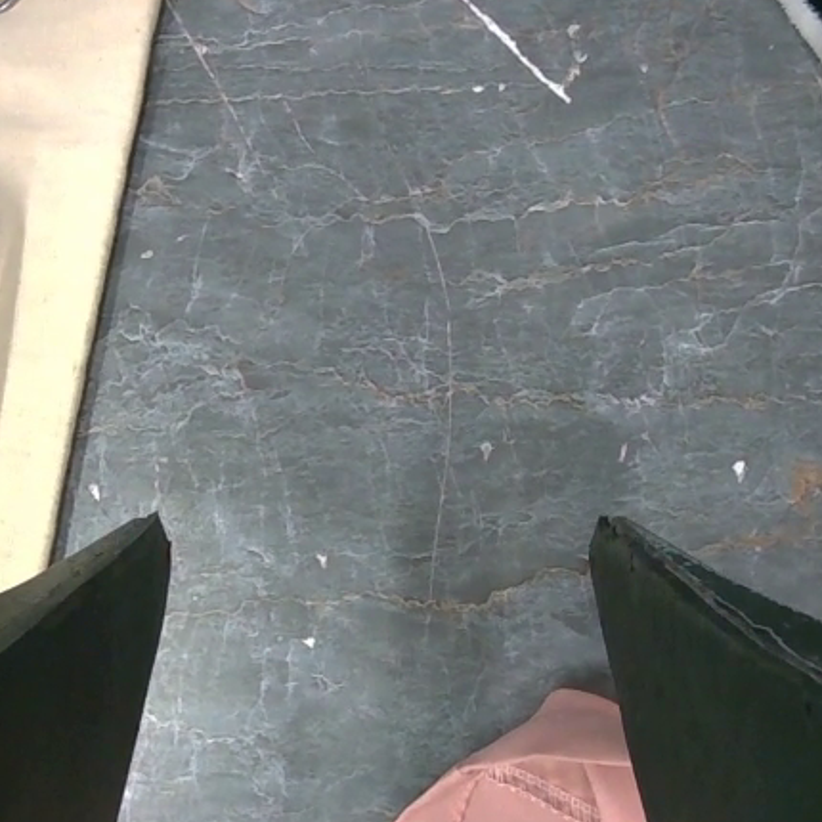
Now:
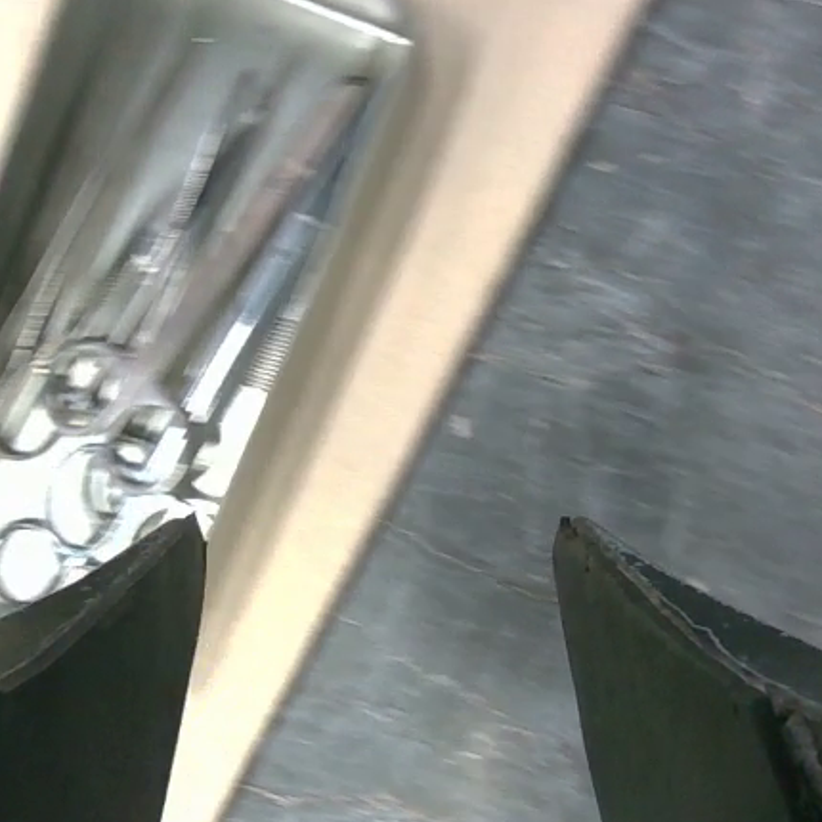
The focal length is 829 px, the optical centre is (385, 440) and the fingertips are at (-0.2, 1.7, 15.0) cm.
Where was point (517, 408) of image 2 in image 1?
[134, 461]
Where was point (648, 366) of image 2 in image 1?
[227, 394]
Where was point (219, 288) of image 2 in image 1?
out of view
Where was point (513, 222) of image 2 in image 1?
[86, 316]
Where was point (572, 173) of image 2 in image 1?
[122, 266]
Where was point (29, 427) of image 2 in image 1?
out of view
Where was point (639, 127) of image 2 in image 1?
[163, 218]
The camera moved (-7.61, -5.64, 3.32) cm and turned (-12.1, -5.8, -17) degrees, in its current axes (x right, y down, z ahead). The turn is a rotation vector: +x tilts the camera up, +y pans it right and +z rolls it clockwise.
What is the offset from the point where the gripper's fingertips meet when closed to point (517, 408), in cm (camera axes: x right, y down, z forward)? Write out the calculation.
Same point in image 1: (134, 461)
Lens distortion: small
With the camera's turn undone = (134, 461) rotated by (12.1, 5.8, 17) degrees = (248, 225)
Parallax in x = 248 − 517 = -269 px
Pixels from centre = 248 − 385 = -137 px
Depth = (focal length × move right − pixels from centre × move ahead) / parallax = (829 × (-7.61) − (-137) × 3.32) / (-269) = (-6308.69 − (-454.84)) / (-269) = -5853.85 / (-269) = 21.8 cm
Right of the camera = (x − centre x) × depth / focal length = (517 − 385) × 21.8 / 829 = 3.5 cm
Down from the camera = (y − centre y) × depth / focal length = (408 − 440) × 21.8 / 829 = -0.8 cm
Offset = (right, down, depth) − fingertips = (3.5, -0.8, 21.8) − (-0.2, 1.7, 15.0) = (3.7, -2.5, 6.8) cm
Between the fingers? no
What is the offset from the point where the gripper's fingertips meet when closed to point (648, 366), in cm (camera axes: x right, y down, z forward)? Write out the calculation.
Same point in image 1: (227, 394)
Lens distortion: small
With the camera's turn undone = (227, 394) rotated by (12.1, 5.8, 17) degrees = (354, 184)
Parallax in x = 354 − 648 = -294 px
Pixels from centre = 354 − 385 = -31 px
Depth = (focal length × move right − pixels from centre × move ahead) / parallax = (829 × (-7.61) − (-31) × 3.32) / (-294) = (-6308.69 − (-102.92)) / (-294) = -6205.77 / (-294) = 21.1 cm
Right of the camera = (x − centre x) × depth / focal length = (648 − 385) × 21.1 / 829 = 6.7 cm
Down from the camera = (y − centre y) × depth / focal length = (366 − 440) × 21.1 / 829 = -1.9 cm
Offset = (right, down, depth) − fingertips = (6.7, -1.9, 21.1) − (-0.2, 1.7, 15.0) = (6.9, -3.6, 6.1) cm
Between the fingers? no
